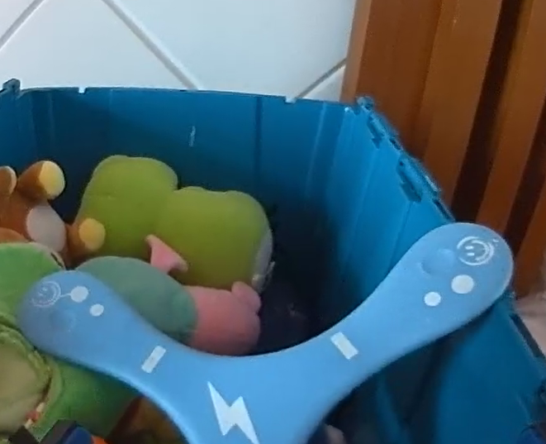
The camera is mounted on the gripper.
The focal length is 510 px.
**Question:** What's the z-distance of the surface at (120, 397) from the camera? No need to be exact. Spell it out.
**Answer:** twenty-six centimetres

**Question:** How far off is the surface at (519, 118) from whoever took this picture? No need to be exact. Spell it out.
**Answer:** seventy-eight centimetres

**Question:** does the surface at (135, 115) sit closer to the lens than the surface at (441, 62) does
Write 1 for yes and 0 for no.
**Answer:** 1

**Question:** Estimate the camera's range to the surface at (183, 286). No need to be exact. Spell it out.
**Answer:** forty-one centimetres

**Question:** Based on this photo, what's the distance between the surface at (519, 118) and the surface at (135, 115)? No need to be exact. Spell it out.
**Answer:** sixty-two centimetres

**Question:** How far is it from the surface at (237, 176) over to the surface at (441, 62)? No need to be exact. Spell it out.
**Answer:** thirty-nine centimetres

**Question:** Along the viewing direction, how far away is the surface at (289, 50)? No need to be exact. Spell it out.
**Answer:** eighty centimetres

